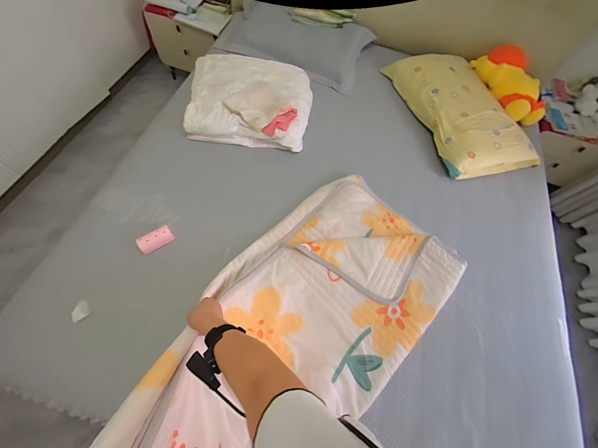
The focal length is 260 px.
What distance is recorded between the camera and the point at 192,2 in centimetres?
155.2

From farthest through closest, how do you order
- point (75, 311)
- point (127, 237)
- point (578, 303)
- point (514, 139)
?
point (578, 303)
point (514, 139)
point (127, 237)
point (75, 311)

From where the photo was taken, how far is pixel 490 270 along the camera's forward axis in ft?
3.058

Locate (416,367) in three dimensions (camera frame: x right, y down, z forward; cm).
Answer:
(35.6, 43.5, 79.0)

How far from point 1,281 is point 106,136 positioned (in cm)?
99.6

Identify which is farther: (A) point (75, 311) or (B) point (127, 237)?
(B) point (127, 237)

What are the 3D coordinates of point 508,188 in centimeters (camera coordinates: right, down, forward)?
(87.5, -15.0, 108.9)

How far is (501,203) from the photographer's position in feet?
3.509

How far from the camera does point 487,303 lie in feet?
2.890

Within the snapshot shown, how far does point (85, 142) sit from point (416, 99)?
1932 mm

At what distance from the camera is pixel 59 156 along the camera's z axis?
1536mm

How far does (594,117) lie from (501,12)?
2.347ft

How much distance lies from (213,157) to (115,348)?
756mm

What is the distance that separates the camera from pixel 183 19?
1531mm

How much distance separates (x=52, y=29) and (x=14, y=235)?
1.072 metres

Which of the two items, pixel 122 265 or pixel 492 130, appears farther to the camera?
pixel 492 130

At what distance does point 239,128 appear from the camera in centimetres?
104.6

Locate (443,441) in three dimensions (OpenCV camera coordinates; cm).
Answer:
(39.8, 59.7, 71.6)

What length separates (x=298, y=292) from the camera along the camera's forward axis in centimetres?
82.1

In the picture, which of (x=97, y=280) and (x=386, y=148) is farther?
(x=386, y=148)

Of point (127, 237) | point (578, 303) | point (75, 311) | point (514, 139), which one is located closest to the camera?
point (75, 311)

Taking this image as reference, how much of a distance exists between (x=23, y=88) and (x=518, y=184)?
2.389m

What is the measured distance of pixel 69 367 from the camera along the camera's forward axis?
72.0cm
